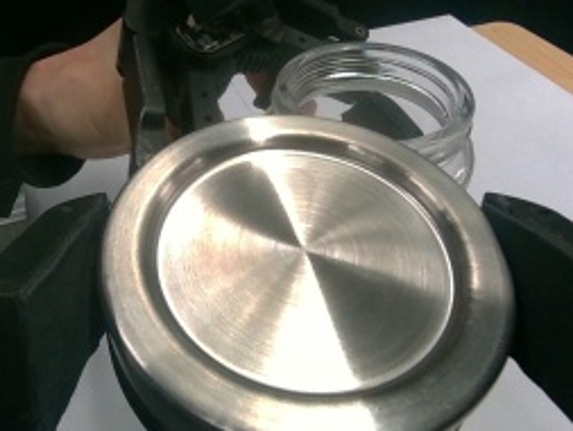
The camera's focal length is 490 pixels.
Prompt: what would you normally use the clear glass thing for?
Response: storing food or other small items

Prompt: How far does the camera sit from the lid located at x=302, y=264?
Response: 8.1 centimeters.

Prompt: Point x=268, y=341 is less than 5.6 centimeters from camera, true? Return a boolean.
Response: False

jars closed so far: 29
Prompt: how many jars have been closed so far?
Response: 29 jars have been closed so far.

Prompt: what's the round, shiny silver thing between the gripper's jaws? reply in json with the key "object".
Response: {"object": "metal lid"}

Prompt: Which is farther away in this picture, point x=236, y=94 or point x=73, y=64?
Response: Point x=236, y=94.

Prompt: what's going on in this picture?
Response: a gripper is holding a round brushed metal lid above a white surface, with an open glass jar, some dark equipment and a person's arm behind it.

